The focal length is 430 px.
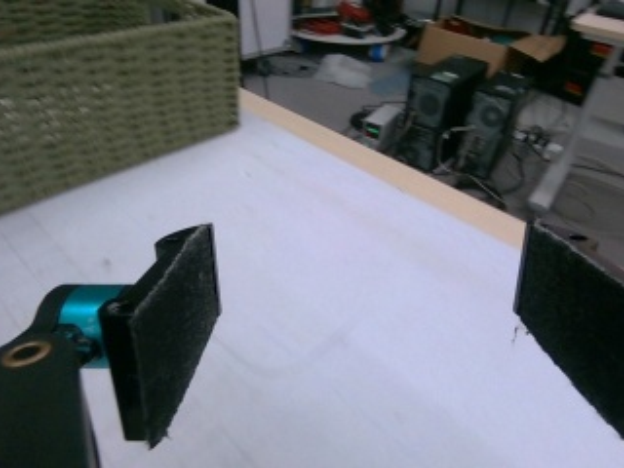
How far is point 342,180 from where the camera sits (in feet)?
1.36

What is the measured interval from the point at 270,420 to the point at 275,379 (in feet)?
0.08

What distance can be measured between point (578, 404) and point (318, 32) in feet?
9.38

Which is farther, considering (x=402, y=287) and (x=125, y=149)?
(x=125, y=149)

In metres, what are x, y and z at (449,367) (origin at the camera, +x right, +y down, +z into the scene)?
(0.085, 0.082, 0.259)

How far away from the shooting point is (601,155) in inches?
75.87

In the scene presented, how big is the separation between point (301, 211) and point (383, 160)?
0.515 feet

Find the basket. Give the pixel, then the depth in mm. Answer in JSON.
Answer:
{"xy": [57, 88], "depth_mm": 333}

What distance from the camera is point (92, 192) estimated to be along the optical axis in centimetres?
37.6

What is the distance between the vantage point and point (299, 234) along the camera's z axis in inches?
13.68

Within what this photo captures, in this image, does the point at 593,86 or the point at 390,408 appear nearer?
the point at 390,408

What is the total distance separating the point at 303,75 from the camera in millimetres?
2533

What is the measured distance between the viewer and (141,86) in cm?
38.0

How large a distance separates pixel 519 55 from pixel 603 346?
259.2cm

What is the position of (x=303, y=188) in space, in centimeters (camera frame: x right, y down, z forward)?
(-0.8, -4.3, 40.2)

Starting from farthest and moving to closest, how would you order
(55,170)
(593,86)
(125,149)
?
1. (593,86)
2. (125,149)
3. (55,170)

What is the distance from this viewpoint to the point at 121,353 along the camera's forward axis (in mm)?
65

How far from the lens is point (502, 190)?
1.65 meters
